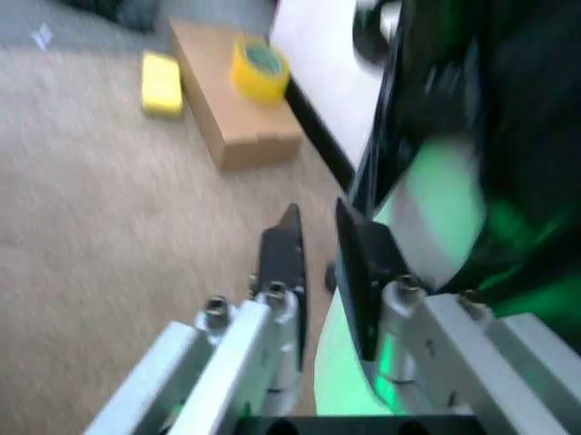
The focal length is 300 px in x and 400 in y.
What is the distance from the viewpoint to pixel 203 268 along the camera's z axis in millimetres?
417

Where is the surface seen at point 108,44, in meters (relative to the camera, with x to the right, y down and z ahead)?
(-0.362, -0.263, 0.588)

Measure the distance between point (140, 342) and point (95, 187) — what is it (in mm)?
192

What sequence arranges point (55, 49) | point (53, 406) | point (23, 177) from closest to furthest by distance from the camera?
point (53, 406)
point (23, 177)
point (55, 49)

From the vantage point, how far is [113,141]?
0.467 m

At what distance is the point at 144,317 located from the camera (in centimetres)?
34.7

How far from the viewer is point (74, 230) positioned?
1.211ft

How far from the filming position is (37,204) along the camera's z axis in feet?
1.205

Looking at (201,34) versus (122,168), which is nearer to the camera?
(122,168)

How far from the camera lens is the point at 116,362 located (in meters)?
0.312

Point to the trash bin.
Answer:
[426, 194]

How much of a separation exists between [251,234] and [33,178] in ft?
0.982

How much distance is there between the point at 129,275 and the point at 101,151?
176 mm

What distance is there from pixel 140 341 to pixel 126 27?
1.799ft

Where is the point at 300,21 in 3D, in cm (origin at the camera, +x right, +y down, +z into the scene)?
(2.9, -35.3, 69.8)

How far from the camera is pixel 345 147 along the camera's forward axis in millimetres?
650

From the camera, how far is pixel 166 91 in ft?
1.785

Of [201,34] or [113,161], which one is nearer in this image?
[113,161]
